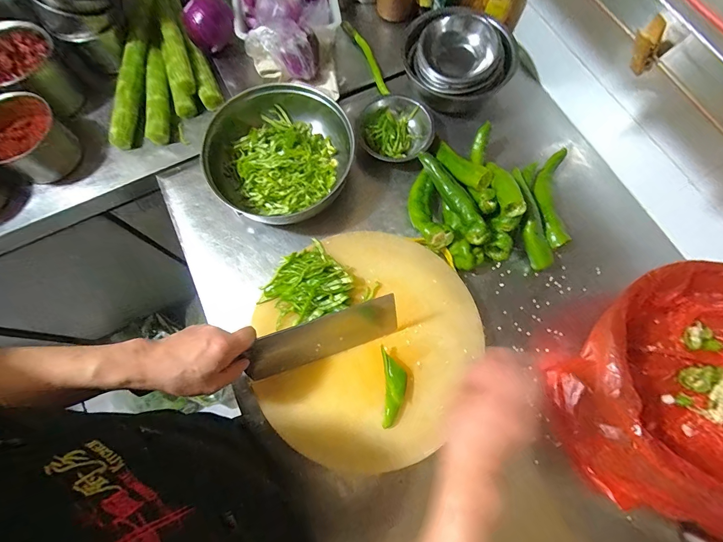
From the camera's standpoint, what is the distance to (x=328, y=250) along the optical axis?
0.579m

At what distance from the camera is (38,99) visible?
606 mm

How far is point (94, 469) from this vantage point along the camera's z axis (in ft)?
0.785

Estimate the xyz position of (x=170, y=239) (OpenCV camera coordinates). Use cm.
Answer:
(-49.2, -8.0, 86.3)

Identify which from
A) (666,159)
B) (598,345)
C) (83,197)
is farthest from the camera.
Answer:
(83,197)

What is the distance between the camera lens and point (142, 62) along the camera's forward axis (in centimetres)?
70.5

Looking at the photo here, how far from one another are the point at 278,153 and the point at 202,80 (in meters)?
0.232

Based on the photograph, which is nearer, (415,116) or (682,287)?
(682,287)

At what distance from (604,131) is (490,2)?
1.093ft

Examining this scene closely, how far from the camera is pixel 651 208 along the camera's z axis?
61.2cm

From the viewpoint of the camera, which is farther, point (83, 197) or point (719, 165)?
point (83, 197)

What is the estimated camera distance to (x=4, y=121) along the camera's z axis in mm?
619

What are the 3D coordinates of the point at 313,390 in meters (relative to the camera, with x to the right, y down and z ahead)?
(-0.073, 0.179, 0.505)

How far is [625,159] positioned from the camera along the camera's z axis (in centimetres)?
62.5

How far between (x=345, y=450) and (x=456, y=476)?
21.4 cm

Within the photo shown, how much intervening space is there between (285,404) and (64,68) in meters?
0.809

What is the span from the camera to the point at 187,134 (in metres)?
0.715

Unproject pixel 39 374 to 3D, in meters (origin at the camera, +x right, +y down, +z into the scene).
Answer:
(-0.312, 0.100, 0.325)

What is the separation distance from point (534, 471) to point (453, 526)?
0.281 m

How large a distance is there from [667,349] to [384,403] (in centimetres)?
46.3

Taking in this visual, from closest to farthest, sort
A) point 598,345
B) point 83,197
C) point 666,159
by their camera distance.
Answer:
point 598,345, point 666,159, point 83,197

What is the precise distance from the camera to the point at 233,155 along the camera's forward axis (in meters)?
0.636

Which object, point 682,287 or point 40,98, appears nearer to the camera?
point 682,287
